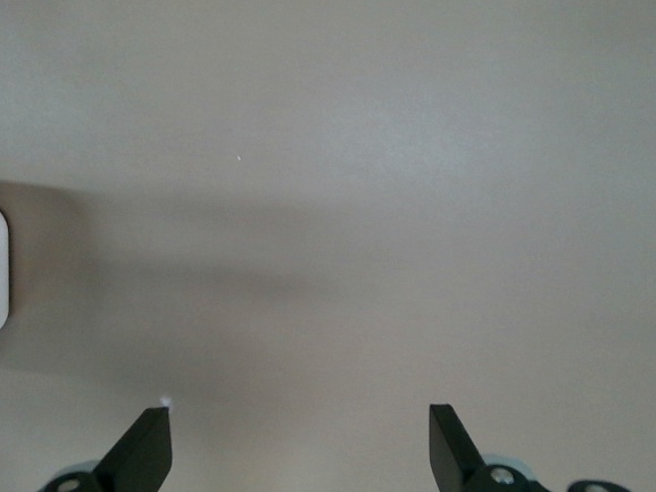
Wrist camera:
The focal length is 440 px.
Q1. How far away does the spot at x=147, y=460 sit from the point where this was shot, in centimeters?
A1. 13.4 cm.

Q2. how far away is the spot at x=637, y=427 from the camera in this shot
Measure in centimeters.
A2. Its depth is about 62.3 cm.

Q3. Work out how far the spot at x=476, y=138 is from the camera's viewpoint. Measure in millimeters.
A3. The camera is 562 mm from the spot at x=476, y=138.

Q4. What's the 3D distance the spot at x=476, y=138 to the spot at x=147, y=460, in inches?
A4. 21.0 in

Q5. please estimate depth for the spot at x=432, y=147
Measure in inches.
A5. 22.2 in or so.

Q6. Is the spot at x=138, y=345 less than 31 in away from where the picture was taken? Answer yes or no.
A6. yes

